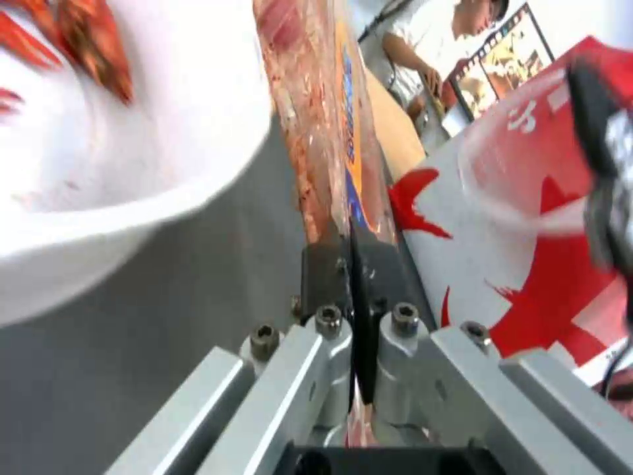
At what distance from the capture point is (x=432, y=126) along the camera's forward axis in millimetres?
1627

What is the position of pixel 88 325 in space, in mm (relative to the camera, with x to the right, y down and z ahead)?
(-105, 31, 146)

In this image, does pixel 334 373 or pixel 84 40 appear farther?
pixel 84 40

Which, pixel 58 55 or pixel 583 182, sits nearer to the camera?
pixel 58 55

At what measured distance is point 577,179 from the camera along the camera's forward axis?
309 mm

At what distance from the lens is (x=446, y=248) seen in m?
0.411

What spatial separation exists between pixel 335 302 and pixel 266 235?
0.166m

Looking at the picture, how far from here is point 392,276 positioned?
111 mm

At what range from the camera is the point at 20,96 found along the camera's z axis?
0.149m

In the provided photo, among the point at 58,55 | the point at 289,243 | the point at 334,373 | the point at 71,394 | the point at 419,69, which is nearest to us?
the point at 334,373

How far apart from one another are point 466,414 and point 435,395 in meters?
0.011

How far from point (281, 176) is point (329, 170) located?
18.3 cm

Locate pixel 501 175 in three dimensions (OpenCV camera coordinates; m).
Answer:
(0.215, -0.053, 0.369)

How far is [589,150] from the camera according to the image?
0.630 feet

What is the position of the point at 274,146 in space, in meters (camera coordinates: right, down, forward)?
(-0.041, -0.068, 0.321)

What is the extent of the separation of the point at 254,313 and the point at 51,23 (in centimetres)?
16.5

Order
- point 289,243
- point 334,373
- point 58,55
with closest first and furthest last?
point 334,373
point 58,55
point 289,243

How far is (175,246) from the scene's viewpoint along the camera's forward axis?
0.196 metres

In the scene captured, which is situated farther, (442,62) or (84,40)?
(442,62)

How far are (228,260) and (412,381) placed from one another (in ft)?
0.520

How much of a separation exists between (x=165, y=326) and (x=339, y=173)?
0.114 meters

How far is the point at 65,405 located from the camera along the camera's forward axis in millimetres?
129

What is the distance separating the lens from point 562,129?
32.4 cm
